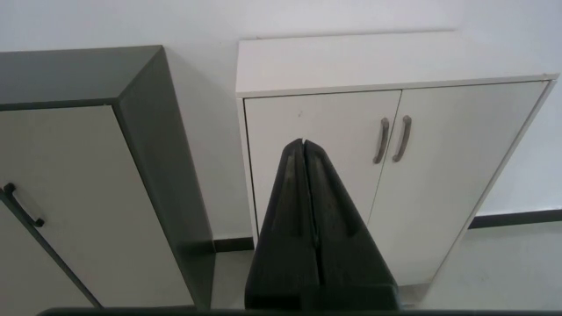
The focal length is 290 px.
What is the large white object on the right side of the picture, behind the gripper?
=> A two-door cabinet
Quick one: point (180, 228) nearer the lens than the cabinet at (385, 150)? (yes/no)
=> no
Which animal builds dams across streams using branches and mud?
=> The beaver
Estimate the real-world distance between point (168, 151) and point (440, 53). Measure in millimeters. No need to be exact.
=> About 689 mm apart.
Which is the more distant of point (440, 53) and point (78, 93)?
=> I'd go with point (440, 53).
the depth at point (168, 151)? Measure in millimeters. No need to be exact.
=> 736 mm from the camera.
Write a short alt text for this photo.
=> Robot gripper in front of office-style furniture
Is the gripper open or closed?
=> The gripper looks closed, with its two dark fingers together.
